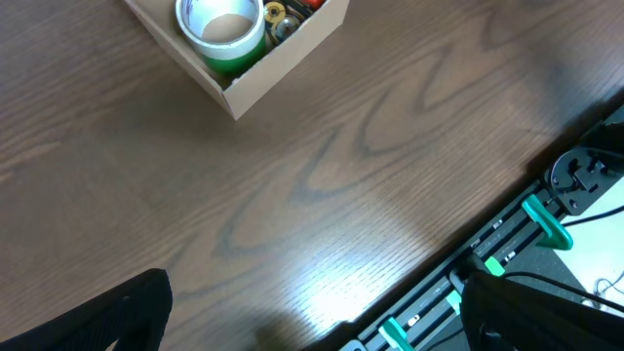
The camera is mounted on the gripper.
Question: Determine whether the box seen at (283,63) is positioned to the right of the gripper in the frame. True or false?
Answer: false

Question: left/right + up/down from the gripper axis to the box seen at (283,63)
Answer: 1.4 in left, 1.1 in up

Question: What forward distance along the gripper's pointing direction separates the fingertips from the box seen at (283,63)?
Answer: 12.2 in

